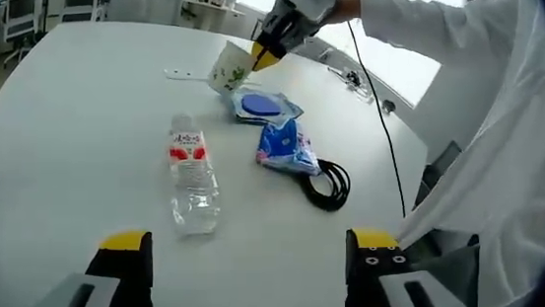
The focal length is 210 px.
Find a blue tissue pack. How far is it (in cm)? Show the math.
Position in the image: (285, 149)
Edge pixels: (260, 138), (311, 151)
Size in the image = sqrt((311 - 260)^2 + (151 - 138)^2) = 53 px
Real size ≈ 10.1 cm
Depth = focal length * real size / size in the image = 210 * 10.1 / 53 = 40.0 cm
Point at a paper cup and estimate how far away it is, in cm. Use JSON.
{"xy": [233, 67], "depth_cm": 31.8}
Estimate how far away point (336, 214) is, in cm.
32.0
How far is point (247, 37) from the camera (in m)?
3.52
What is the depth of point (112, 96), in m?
0.33
